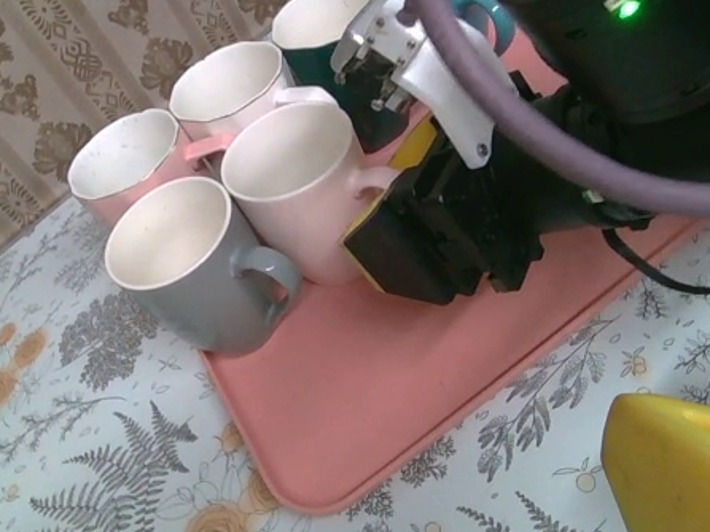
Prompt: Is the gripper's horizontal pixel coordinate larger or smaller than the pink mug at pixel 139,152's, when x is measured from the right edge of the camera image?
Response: Smaller.

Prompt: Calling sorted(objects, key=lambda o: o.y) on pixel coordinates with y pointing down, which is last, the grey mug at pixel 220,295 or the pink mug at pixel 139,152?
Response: The grey mug.

